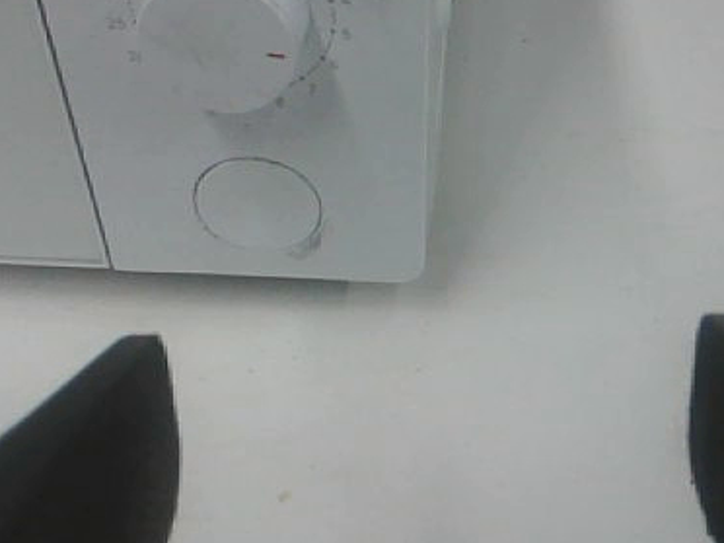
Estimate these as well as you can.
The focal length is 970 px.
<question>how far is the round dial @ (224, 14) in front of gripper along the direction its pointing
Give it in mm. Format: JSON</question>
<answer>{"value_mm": 105}</answer>
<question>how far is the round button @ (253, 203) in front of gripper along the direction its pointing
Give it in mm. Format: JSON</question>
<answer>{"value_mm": 138}</answer>
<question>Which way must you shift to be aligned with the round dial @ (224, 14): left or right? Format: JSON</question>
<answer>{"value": "left"}</answer>
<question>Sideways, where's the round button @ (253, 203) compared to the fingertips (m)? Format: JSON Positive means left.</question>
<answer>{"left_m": 0.041}</answer>
